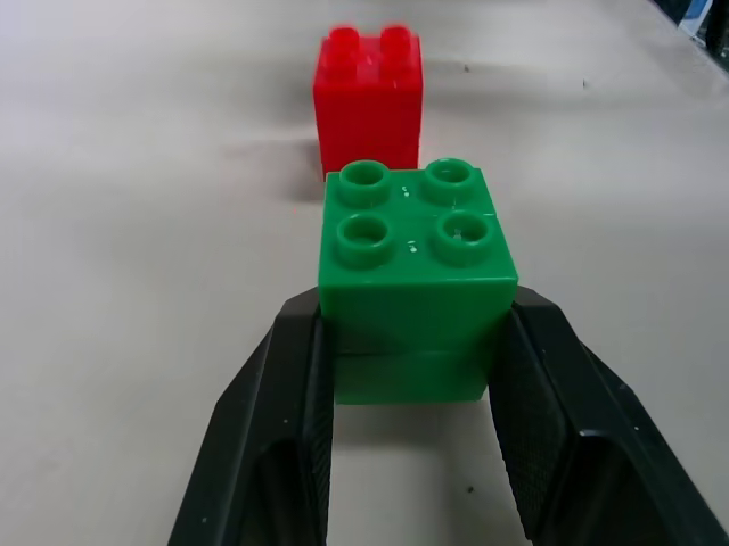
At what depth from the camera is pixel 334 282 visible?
0.245ft

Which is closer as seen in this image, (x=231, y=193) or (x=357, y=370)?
(x=357, y=370)

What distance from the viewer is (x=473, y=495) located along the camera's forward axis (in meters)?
0.087

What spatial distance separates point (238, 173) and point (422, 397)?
0.329ft

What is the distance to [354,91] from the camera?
120 mm

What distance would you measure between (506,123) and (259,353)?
13.5 cm

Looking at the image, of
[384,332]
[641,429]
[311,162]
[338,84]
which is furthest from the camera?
[311,162]

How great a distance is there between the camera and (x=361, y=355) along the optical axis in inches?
3.40

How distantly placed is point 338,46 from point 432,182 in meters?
0.066

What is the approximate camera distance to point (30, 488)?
94mm

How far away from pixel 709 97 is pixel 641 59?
35mm

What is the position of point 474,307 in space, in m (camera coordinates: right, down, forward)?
(0.019, 0.006, 0.077)

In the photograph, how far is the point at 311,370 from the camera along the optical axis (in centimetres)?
6.9

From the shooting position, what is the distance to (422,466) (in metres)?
0.090

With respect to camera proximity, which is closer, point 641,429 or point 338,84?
point 641,429

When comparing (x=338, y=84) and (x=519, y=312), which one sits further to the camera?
(x=338, y=84)

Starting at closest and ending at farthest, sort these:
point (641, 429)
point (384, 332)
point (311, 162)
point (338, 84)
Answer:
point (641, 429) → point (384, 332) → point (338, 84) → point (311, 162)

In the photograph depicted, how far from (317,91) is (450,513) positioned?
0.106m

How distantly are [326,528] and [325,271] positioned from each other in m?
0.045

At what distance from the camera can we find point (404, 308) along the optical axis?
0.078 meters

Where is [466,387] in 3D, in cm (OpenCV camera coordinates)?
(2.1, 2.4, 9.5)

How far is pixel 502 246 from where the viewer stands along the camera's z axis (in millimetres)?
79

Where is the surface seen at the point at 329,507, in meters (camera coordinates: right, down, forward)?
(-0.007, 0.046, 0.087)
